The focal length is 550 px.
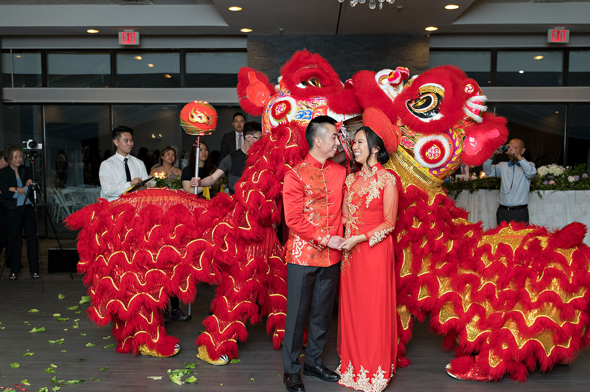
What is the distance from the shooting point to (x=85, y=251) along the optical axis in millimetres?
3623

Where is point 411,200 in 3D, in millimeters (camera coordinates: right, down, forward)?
(704, 29, 3262)

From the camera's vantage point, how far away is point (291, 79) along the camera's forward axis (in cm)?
351

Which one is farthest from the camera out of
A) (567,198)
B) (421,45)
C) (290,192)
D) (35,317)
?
(421,45)

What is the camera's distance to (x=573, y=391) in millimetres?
3068

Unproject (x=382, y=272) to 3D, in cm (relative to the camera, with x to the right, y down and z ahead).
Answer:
(48, 42, 298)

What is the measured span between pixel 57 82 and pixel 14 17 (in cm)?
128

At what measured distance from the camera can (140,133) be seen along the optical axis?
963 centimetres

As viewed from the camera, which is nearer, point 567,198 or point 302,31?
point 567,198

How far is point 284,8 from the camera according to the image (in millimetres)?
7244

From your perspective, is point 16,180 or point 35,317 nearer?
point 35,317

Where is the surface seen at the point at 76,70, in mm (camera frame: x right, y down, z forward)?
(-3632, -2102, 9643)

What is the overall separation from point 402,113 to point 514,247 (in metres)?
1.03

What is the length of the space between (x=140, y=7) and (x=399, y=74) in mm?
6098

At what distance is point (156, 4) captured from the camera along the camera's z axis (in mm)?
8278

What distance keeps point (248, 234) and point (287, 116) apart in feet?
2.52

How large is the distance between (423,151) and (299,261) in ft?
3.22

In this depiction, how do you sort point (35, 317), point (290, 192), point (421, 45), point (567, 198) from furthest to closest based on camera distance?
1. point (421, 45)
2. point (567, 198)
3. point (35, 317)
4. point (290, 192)

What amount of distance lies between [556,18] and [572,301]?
610cm

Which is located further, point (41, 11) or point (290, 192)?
point (41, 11)

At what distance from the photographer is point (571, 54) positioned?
8.64m

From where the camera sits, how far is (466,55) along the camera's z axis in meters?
8.86

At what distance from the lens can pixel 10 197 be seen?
21.4 ft
